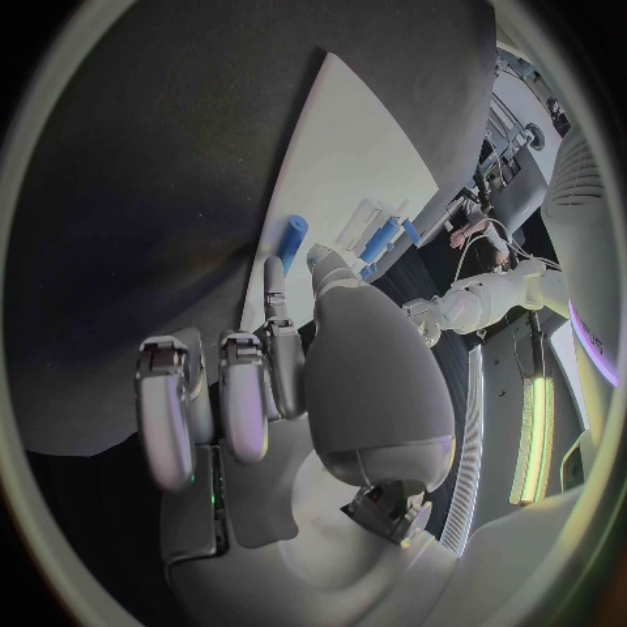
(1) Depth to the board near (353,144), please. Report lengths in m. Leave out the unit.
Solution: 0.10
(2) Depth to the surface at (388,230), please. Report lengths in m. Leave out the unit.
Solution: 0.19
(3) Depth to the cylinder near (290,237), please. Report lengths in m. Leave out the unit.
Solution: 0.12
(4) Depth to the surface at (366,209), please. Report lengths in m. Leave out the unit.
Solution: 0.17
